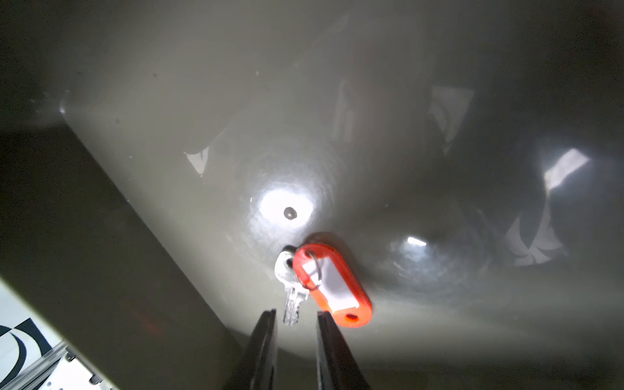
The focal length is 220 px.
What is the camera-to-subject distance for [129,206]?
0.12 m

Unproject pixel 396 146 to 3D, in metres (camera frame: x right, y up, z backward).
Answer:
(0.030, 0.014, -0.068)

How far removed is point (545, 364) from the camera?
83 millimetres

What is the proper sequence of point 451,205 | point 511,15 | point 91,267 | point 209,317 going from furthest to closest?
point 209,317 > point 91,267 > point 451,205 > point 511,15

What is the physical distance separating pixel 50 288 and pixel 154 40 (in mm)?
103

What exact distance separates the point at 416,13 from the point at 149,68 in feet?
0.30

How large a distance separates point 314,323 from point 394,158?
9.4cm

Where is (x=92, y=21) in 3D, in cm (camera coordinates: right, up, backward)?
(-7.9, 6.2, -8.3)

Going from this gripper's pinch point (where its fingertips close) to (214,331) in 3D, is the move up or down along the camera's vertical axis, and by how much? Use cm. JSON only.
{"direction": "down", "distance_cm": 3.1}

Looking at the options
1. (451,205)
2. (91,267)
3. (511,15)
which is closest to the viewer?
(511,15)

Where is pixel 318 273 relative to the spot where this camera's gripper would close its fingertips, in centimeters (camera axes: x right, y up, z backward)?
(0.7, 1.8, -0.3)

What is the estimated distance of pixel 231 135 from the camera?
85 mm

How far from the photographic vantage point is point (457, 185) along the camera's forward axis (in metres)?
0.07

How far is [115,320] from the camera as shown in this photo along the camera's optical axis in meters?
0.10

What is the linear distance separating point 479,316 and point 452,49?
3.46 inches

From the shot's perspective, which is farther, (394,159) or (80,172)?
(80,172)

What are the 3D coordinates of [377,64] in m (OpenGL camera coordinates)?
(0.021, 0.034, -0.061)

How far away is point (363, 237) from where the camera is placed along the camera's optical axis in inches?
3.35

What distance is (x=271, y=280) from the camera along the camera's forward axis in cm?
11.4

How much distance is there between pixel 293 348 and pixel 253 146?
0.12 meters

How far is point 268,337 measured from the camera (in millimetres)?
80

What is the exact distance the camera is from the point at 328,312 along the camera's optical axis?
89mm

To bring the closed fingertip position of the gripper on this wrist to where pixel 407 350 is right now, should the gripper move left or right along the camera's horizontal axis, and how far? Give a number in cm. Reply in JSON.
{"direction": "right", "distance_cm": 5.0}

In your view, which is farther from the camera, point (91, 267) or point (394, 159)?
point (91, 267)

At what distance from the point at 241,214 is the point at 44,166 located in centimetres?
9.3

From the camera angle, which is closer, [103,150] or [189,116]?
[189,116]

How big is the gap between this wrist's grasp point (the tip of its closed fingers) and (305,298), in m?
0.01
